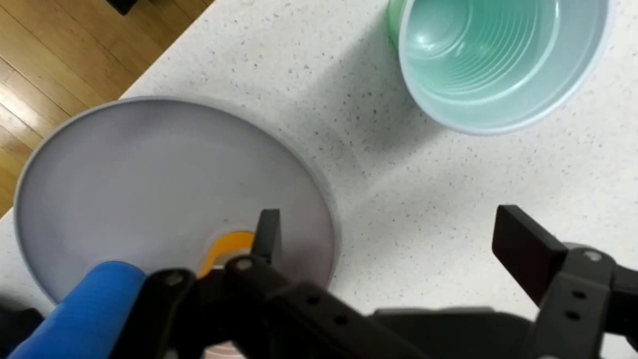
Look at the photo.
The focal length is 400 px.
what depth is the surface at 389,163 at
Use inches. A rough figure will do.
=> 13in
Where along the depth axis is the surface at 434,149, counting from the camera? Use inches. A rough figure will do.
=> 13in
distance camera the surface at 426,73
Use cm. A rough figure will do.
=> 28cm
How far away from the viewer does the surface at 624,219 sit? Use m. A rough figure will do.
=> 0.36m
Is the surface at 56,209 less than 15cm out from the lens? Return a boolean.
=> False
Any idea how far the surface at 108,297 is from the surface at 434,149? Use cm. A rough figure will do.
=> 28cm
